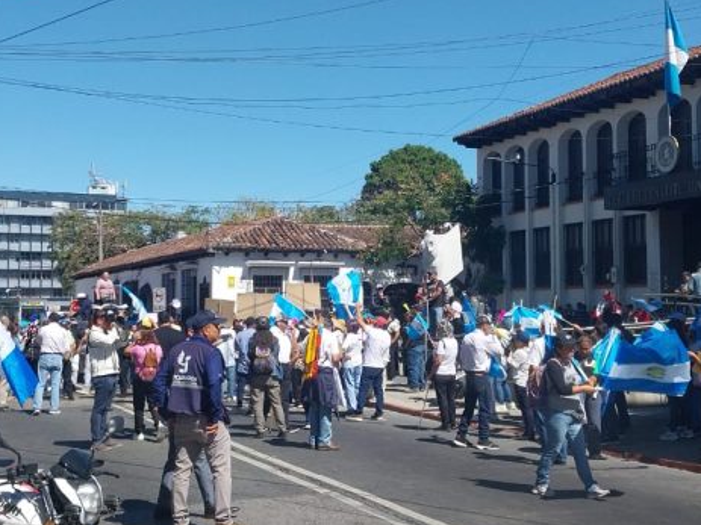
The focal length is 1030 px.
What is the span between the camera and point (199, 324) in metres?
9.11

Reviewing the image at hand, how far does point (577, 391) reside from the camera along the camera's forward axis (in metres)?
10.4

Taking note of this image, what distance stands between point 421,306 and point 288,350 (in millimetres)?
7173

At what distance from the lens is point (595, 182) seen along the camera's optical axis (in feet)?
102

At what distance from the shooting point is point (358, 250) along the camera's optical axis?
39.5m

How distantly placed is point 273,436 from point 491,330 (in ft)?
12.0

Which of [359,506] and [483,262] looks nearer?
[359,506]

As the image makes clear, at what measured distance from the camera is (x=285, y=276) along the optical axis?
127 ft

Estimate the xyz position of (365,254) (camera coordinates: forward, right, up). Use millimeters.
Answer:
(39002, 577, 289)

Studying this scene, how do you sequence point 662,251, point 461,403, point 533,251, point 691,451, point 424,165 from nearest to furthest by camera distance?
point 691,451
point 461,403
point 662,251
point 533,251
point 424,165

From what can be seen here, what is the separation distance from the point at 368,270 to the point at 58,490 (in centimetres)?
3348

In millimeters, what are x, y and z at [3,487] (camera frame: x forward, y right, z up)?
(6224, -2065, -1344)

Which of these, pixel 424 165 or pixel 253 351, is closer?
pixel 253 351

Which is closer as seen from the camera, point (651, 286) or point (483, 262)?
point (651, 286)

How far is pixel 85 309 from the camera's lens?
28.3 meters

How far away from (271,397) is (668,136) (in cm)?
1582

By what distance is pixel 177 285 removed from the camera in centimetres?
4237

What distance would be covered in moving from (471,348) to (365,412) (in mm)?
4952

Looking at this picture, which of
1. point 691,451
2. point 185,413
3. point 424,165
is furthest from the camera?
point 424,165

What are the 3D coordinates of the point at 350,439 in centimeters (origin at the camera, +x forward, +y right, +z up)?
(1507, 0, -258)

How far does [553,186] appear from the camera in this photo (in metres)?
32.8

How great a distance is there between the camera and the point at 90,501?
20.3 feet

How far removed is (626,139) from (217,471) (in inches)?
928
